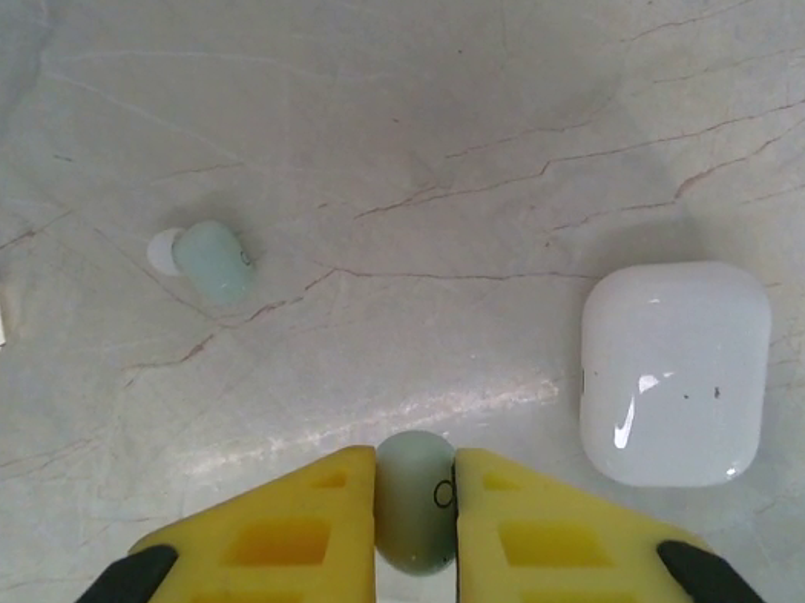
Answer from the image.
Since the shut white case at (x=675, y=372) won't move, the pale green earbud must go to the right in the image to meet it.
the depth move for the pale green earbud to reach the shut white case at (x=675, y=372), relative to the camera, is farther
